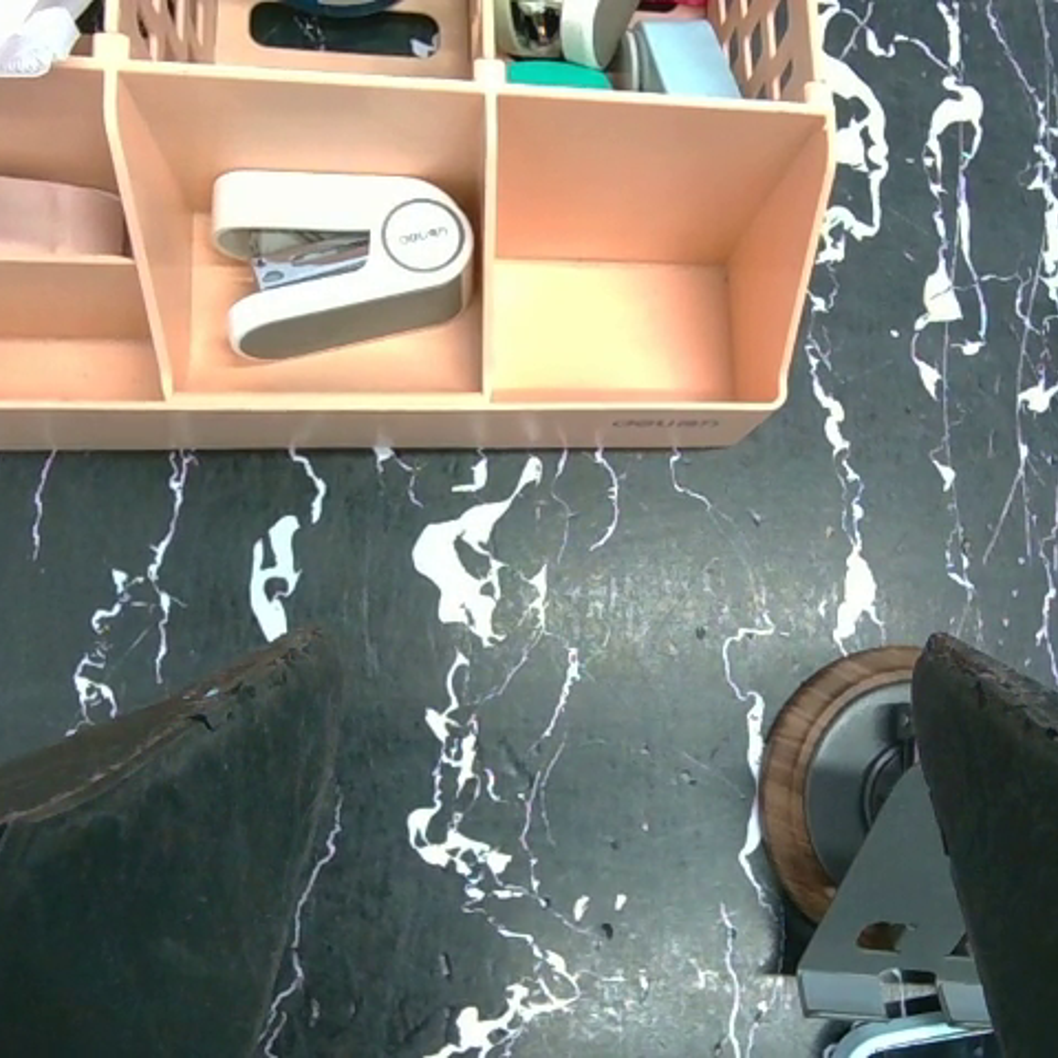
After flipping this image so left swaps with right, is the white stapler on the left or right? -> right
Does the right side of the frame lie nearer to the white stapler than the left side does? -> no
